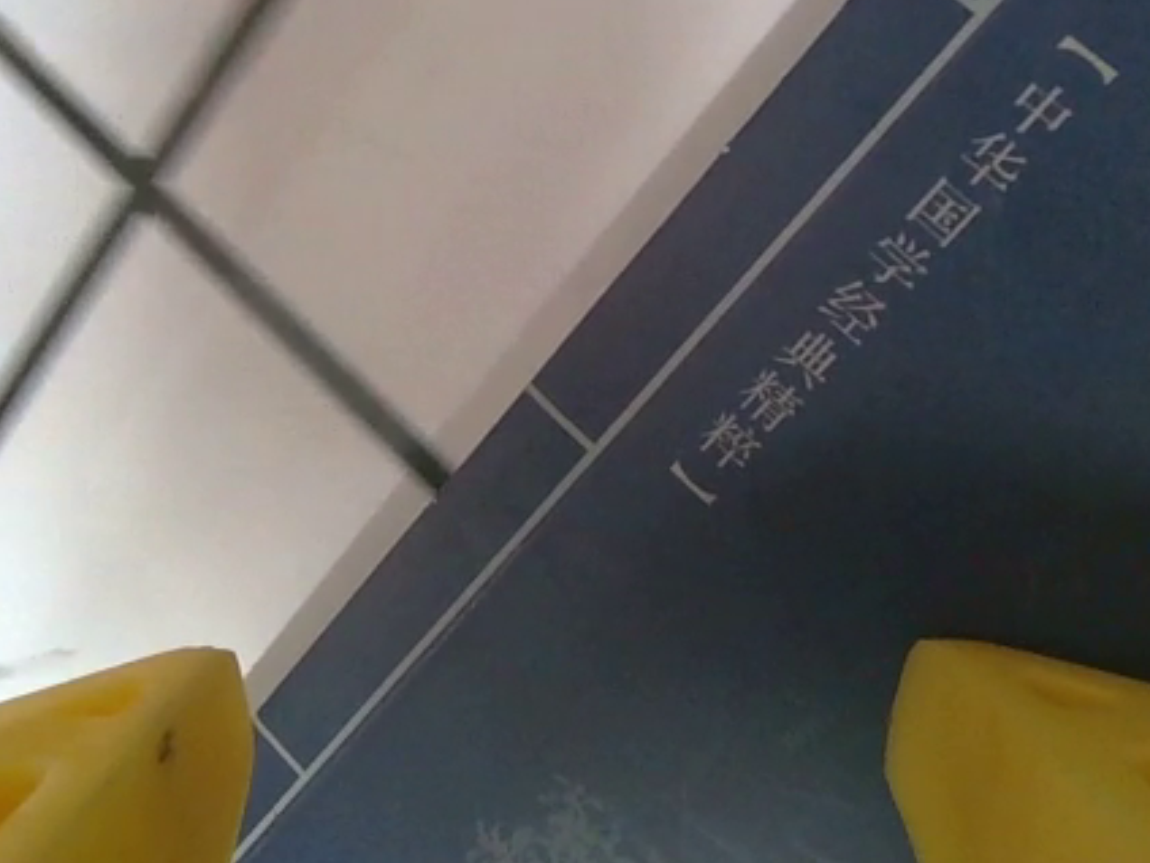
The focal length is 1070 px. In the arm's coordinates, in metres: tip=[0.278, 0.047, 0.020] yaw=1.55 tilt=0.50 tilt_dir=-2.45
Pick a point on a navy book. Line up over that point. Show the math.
Navy book: at (1023, 346)
Where the gripper would land: (614, 653)
Gap right in the picture ≈ 0.036 m
Gap up in the picture ≈ 0.031 m
Picture right, in the arm's axes = (cos(yaw), sin(yaw)) = (cos(1.55), sin(1.55)) = (0.021, 1.000)
Picture up, in the arm's axes = (-sin(yaw), cos(yaw)) = (-1.000, 0.021)
Move = gap right × picture right + gap up × picture up = 0.036 × (0.021, 1.000) + 0.031 × (-1.000, 0.021) = (-0.030, 0.037) m
Target = tip + move = (0.278, 0.047) + (-0.030, 0.037) = (0.248, 0.084) m
Distance to move = √((-0.030)² + 0.037²) = 0.048 m
Already lined up (within 0.02 m)? 0.048 ≥ 0.02, so no
